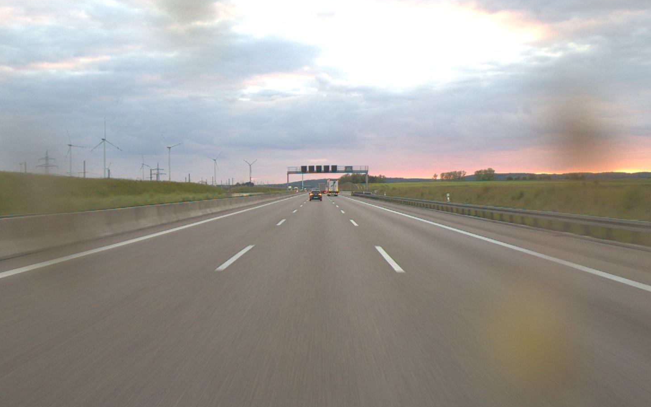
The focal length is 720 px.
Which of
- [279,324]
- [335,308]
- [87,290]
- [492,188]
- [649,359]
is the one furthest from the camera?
[492,188]

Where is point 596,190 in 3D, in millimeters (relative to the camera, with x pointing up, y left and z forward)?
(586, -12413, 32835)

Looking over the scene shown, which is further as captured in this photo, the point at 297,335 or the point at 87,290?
the point at 87,290

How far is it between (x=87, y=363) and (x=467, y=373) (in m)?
3.29

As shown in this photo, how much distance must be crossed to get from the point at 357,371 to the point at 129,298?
505 cm

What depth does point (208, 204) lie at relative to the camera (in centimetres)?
4383

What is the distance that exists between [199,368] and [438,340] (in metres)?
2.47

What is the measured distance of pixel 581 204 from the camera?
2918cm

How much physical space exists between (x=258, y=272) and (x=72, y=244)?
8.21m

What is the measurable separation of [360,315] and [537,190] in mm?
34468

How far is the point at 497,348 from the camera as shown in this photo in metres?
6.94

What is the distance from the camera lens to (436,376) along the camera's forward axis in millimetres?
5910

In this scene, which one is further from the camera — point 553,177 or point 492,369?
point 553,177

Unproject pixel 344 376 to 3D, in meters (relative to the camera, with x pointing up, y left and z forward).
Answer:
(-1.33, -0.16, 5.90)

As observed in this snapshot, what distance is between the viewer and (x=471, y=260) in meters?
15.9

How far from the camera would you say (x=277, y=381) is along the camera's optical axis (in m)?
5.68

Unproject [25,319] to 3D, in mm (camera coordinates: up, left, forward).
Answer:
(-1285, 3493, 8549)

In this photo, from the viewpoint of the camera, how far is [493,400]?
17.4 feet

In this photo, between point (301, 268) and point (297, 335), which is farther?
point (301, 268)

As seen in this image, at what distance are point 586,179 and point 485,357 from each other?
1203 inches

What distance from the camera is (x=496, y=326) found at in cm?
813

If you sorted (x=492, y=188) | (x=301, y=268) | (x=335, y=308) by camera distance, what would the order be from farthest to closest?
(x=492, y=188) > (x=301, y=268) > (x=335, y=308)

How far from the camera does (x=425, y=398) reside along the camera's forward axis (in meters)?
5.32
